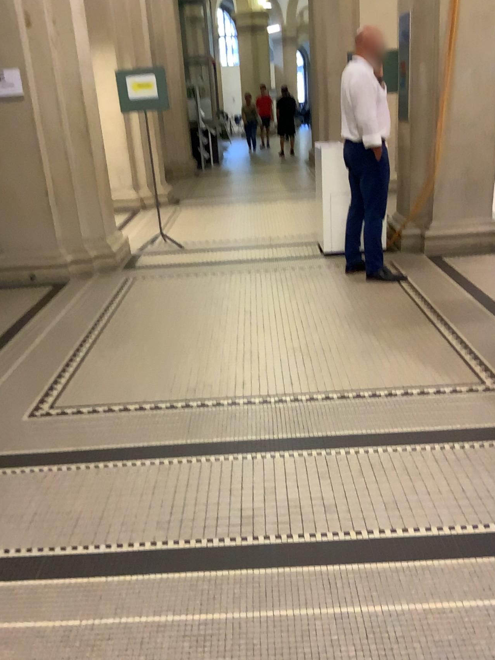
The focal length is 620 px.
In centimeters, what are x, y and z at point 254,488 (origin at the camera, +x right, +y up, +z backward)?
(3, -61, -240)

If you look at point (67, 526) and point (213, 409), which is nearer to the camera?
point (67, 526)

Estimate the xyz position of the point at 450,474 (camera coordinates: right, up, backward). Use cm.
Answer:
(78, -55, -240)

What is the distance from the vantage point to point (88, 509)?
2350 mm

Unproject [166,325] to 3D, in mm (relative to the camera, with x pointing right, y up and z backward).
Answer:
(-538, 31, -4141)

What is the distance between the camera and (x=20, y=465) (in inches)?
105

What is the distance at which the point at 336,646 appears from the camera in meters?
1.70

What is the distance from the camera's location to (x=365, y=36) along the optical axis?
15.3ft

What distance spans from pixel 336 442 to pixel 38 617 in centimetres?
134

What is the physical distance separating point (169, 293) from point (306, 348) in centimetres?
154

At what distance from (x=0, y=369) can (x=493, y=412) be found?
8.91 ft

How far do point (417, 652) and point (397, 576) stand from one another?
0.28 meters

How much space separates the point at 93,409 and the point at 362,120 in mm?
3011

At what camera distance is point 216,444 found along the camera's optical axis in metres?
2.71

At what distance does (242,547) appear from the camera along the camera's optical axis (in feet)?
6.85

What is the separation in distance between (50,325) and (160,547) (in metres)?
2.57

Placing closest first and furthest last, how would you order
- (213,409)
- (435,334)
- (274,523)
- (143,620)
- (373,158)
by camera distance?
1. (143,620)
2. (274,523)
3. (213,409)
4. (435,334)
5. (373,158)

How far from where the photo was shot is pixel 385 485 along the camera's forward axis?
2.35 metres

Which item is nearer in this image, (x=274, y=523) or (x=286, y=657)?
(x=286, y=657)

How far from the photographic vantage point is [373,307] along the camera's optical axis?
13.7ft

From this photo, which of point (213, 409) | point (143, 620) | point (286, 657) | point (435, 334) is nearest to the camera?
point (286, 657)

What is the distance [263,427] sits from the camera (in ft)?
9.31

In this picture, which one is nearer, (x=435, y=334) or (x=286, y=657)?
(x=286, y=657)
